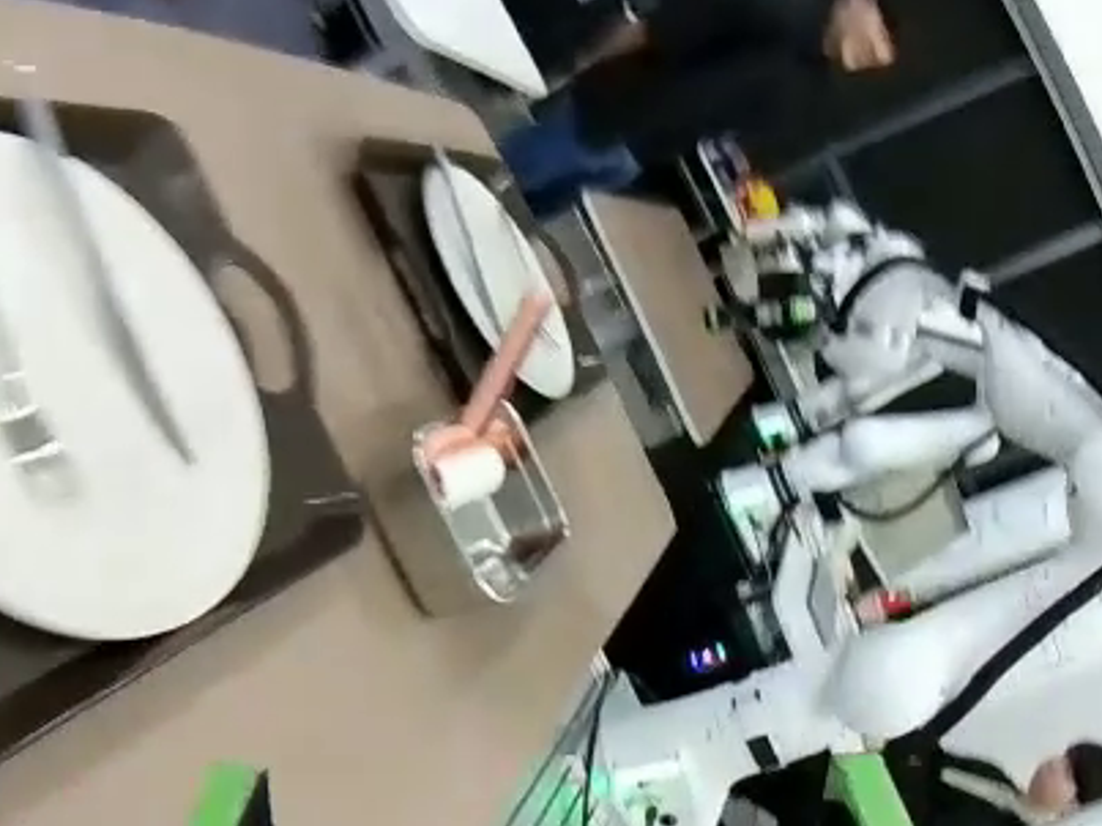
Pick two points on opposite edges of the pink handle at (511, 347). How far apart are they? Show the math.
Physical span ~ 10.5 cm
Edges: (471, 430), (539, 293)
Span in pixels = sqrt((539 - 471)**2 + (430 - 293)**2) = 153 px
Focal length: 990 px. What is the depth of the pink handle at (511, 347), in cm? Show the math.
Depth = focal length * physical span / span in pixels = 990 * 10.5 / 153 = 67.9 cm
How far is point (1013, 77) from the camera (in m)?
4.206
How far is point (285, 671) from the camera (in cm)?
50.7
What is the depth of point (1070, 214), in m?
4.326
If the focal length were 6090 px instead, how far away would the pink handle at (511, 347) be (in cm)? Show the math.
Depth = focal length * physical span / span in pixels = 6090 * 10.5 / 153 = 417.9 cm
